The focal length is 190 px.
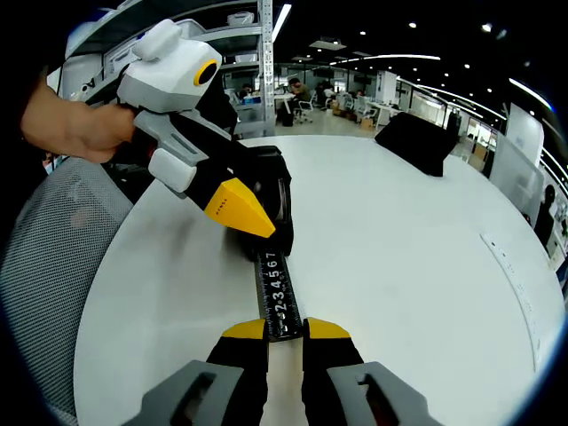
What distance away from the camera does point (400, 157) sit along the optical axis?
16.90 inches

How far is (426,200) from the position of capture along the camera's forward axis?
0.28m

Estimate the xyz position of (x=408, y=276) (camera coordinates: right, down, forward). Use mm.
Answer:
(128, 54, 163)

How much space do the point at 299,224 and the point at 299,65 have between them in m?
6.65

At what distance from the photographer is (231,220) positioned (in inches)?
5.29

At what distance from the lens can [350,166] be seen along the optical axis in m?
0.37

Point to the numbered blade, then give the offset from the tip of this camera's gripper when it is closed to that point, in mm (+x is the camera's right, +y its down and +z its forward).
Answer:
(276, 294), offset (-12, -13, 1)

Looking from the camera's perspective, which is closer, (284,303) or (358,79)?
(284,303)

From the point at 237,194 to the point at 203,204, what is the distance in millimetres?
26

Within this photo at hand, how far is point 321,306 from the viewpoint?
0.15m

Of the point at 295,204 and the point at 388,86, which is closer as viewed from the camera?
the point at 295,204

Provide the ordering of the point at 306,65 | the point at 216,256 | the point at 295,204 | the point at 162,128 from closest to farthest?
1. the point at 162,128
2. the point at 216,256
3. the point at 295,204
4. the point at 306,65

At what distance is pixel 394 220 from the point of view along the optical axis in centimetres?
23.2

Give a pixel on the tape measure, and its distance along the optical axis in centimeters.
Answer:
(271,190), 15.8 centimeters

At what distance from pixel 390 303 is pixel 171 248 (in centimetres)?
24.8

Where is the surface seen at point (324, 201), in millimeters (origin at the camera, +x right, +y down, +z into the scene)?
(53, -34, 266)

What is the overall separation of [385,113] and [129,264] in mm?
5045

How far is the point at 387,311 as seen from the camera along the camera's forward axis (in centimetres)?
13.8

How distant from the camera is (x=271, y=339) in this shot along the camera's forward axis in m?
0.10
